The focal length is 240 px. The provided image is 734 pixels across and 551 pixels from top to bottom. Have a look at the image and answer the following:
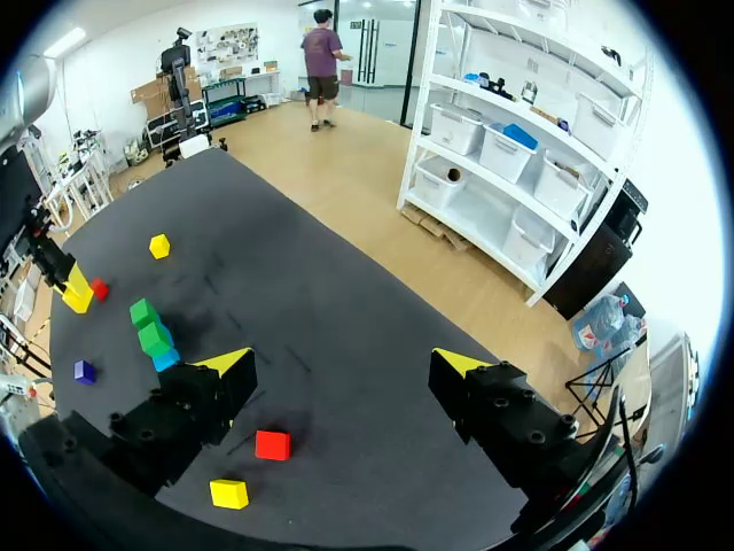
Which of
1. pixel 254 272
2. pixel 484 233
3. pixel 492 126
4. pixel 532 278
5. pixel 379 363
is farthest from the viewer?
pixel 484 233

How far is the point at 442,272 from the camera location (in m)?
1.31

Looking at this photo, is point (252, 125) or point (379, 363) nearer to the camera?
point (379, 363)

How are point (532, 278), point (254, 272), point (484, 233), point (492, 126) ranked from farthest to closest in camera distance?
point (484, 233)
point (532, 278)
point (492, 126)
point (254, 272)

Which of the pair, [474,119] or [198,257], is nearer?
[198,257]

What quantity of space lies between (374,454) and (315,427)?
7.2 centimetres

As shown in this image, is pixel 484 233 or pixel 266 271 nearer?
pixel 266 271

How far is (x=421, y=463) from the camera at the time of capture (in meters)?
0.20

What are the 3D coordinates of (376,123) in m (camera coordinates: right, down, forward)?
(0.339, -1.924, 2.831)

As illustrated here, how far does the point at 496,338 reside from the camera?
1051mm

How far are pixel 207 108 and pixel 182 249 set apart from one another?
11.032 ft

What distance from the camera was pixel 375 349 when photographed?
0.947 feet

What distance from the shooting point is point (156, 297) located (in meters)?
0.30

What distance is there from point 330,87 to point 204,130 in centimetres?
179.4

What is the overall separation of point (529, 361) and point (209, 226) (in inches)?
57.14

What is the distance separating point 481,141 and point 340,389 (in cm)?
138.9

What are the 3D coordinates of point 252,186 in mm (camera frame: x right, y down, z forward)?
(-224, -184, 501)

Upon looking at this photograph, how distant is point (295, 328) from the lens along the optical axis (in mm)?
299

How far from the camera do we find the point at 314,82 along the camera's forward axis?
2119 mm

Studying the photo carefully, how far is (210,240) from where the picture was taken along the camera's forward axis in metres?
0.39

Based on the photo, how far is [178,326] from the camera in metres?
0.28

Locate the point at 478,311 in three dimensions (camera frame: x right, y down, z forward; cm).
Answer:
(67.7, 23.6, 115.1)

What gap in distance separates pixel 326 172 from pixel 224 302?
179.2cm
